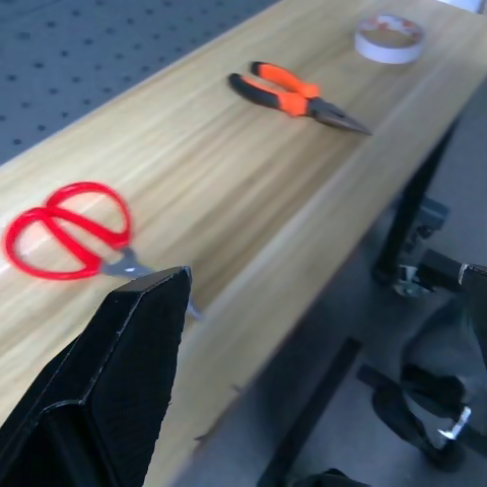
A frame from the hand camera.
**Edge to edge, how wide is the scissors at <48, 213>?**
93 millimeters.

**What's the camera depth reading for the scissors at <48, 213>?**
313 millimeters.

